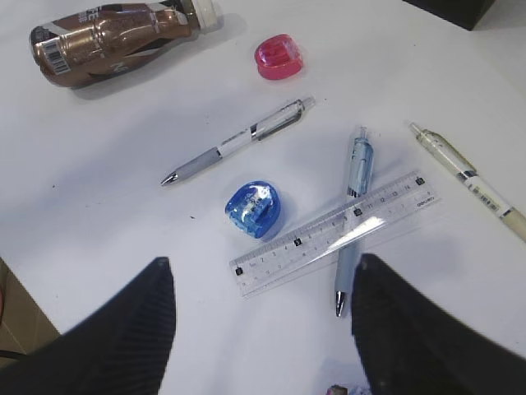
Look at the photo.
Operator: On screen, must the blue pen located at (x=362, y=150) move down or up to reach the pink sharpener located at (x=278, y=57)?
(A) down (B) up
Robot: B
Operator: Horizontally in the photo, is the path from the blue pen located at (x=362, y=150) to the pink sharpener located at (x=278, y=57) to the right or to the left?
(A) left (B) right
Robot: A
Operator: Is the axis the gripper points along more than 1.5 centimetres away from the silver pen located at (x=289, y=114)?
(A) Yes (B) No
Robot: A
